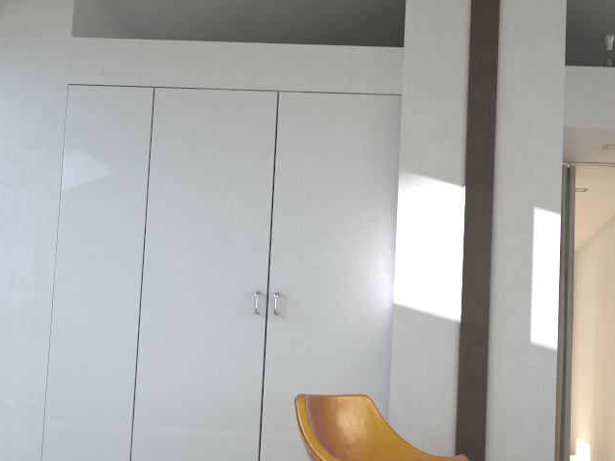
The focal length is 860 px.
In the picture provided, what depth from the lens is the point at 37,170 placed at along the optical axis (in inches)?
184

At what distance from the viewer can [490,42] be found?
4255 mm

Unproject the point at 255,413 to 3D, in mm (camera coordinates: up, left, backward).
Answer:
(-914, 261, -4294)

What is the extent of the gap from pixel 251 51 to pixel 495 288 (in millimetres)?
1770

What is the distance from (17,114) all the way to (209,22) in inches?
60.0

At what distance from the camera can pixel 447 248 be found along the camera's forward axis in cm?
413

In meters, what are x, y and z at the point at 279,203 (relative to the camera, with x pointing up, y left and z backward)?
(0.14, 0.14, -4.46)

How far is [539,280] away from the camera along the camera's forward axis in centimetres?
404

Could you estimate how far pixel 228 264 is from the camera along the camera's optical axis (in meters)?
4.44

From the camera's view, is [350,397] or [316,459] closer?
[316,459]

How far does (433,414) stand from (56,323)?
6.45 ft

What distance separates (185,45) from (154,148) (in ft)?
1.83

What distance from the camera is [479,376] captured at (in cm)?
399

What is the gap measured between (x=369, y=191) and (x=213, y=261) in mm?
865

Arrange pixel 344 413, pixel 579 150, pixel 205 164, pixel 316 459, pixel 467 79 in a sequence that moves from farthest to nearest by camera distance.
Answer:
pixel 579 150, pixel 205 164, pixel 467 79, pixel 344 413, pixel 316 459

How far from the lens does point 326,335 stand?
4307 millimetres

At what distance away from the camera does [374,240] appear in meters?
4.35

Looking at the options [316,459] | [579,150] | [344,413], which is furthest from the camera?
[579,150]

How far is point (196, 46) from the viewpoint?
15.3ft

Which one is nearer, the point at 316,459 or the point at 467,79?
the point at 316,459

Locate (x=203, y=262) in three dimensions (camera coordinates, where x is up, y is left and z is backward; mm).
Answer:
(-169, 522, -4462)

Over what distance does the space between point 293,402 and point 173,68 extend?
1.83 metres
